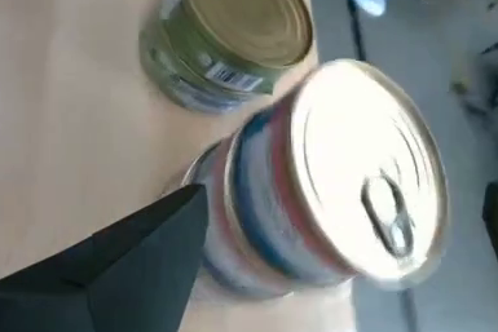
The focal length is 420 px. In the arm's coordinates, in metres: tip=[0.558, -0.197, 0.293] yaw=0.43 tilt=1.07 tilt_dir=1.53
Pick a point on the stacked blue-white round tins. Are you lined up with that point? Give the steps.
Stacked blue-white round tins: pixel (317, 193)
Going straight down, the gripper lands at: (69, 309)
Gap right in the image ≈ 0.013 m
Gap up in the image ≈ 0.014 m
Image right, in the arm's axes = (cos(yaw), sin(yaw)) = (cos(0.43), sin(0.43)) = (0.909, 0.417)
Image up, in the arm's axes = (-sin(yaw), cos(yaw)) = (-0.417, 0.909)
Move = gap right * image right + gap up * image up = 0.013 * (0.909, 0.417) + 0.014 * (-0.417, 0.909) = (0.006, 0.018) m
Target = tip + move = (0.558, -0.197) + (0.006, 0.018) = (0.564, -0.179) m
Distance to move = sqrt(0.006^2 + 0.018^2) = 0.019 m
Lined up (within 0.02 m)? 0.019 < 0.02, so yes
